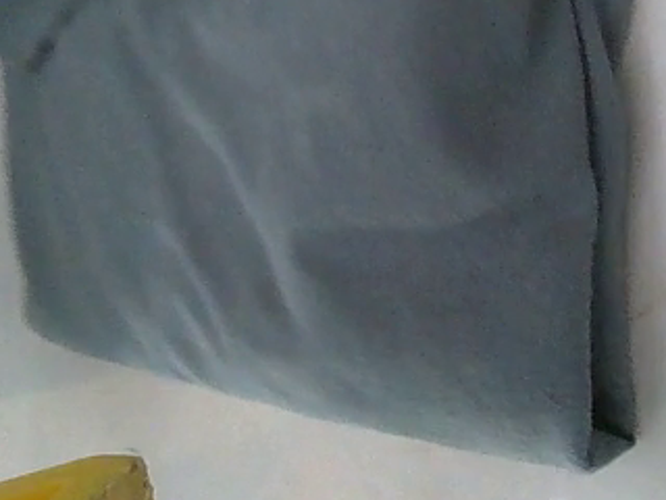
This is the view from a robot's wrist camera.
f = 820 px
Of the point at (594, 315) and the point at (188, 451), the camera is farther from the point at (188, 451).
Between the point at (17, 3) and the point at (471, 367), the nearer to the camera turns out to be the point at (471, 367).
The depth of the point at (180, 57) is 20.9 cm.
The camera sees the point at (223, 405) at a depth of 27.1 cm.
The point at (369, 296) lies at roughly 17.4 cm from the camera.
